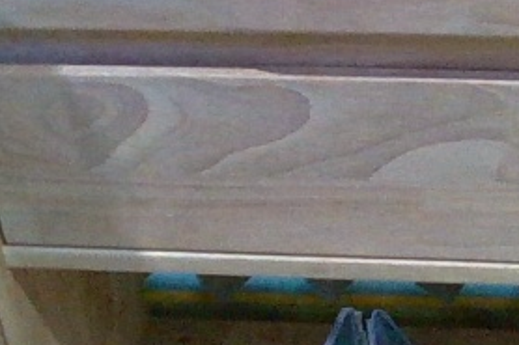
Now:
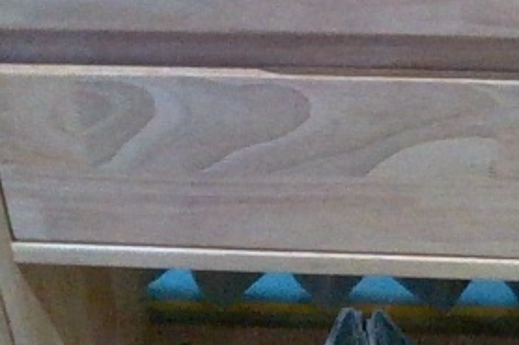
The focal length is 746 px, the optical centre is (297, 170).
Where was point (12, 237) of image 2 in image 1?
[2, 241]
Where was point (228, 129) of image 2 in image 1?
[225, 131]
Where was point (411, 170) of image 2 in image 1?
[416, 173]
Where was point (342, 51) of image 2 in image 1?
[344, 50]
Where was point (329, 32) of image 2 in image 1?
[330, 31]
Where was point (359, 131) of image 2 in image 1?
[361, 133]
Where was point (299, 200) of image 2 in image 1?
[299, 204]
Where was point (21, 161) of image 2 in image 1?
[11, 163]
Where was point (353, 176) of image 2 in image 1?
[356, 179]
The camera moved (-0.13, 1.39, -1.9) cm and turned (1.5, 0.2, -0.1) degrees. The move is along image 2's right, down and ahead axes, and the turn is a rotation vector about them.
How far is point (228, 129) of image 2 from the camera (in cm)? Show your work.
In image 1: (225, 131)
Lens distortion: small
With the camera's turn undone = (225, 131) rotated by (-1.5, -0.2, 0.1) degrees = (222, 150)
Disparity in y = 150 - 129 = 21 px
Pixels from centre = 150 - 170 = -20 px
Depth = (focal length * move down - pixels from centre * move ahead) / disparity = (746 * 1.39 - (-20) * (-1.9)) / 21 = (1036.94 - 38) / 21 = 998.94 / 21 = 47.6 cm
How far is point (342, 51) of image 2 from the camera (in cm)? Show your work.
In image 1: (344, 50)
Lens distortion: small
With the camera's turn undone = (344, 50) rotated by (-1.5, -0.2, 0.1) degrees = (341, 70)
Disparity in y = 70 - 51 = 19 px
Pixels from centre = 70 - 170 = -100 px
Depth = (focal length * move down - pixels from centre * move ahead) / disparity = (746 * 1.39 - (-100) * (-1.9)) / 19 = (1036.94 - 190) / 19 = 846.94 / 19 = 44.6 cm
